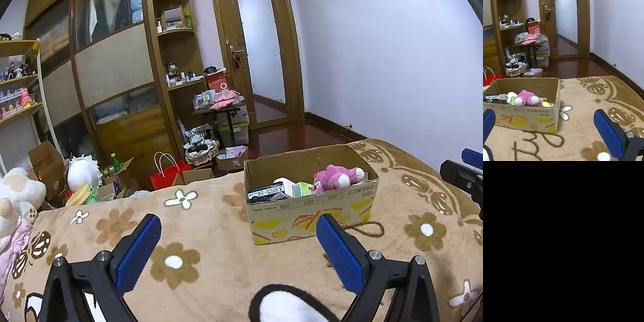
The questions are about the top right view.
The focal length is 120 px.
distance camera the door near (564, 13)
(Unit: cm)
The door near (564, 13) sits about 182.3 cm away.
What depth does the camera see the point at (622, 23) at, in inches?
Maybe 48.8 in.
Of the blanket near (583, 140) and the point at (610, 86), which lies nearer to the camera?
The blanket near (583, 140) is closest.
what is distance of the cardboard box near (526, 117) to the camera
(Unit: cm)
About 29.0 cm.
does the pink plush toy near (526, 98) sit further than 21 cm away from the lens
yes
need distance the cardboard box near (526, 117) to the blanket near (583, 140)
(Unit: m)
0.171 m
